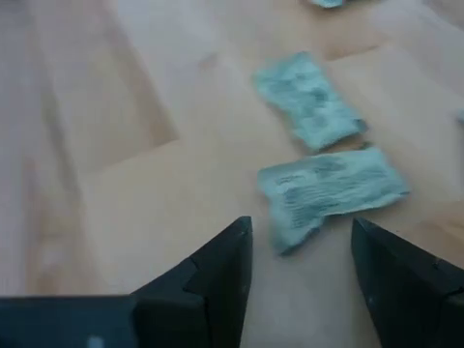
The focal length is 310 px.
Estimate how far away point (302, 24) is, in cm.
18.3
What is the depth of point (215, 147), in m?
0.131
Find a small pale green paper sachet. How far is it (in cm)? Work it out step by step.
Pixel: (340, 183)
Edges: (269, 213), (385, 159)
Size in pixels = sqrt((385 - 269)^2 + (213 - 159)^2) = 128 px
Actual size: about 5.1 cm
Distance from the camera = focal length * actual size / size in pixels = 310 * 5.1 / 128 = 12.4 cm
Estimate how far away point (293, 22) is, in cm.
18.4
